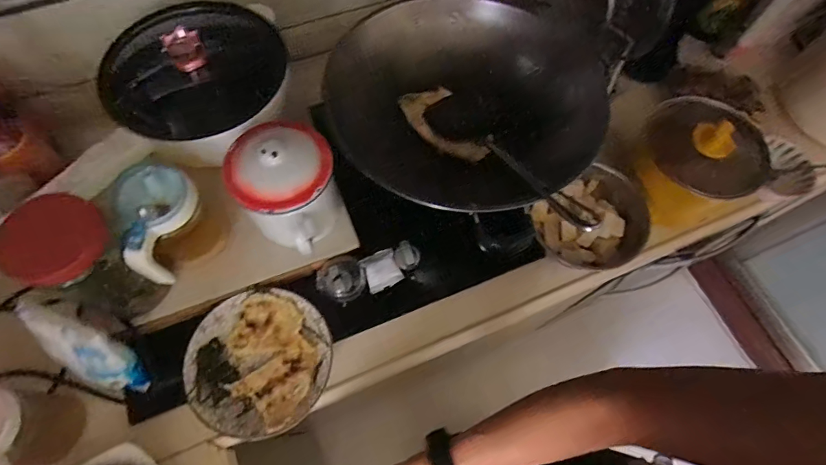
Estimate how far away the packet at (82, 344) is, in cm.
50.5
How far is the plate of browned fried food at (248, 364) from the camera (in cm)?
55.9
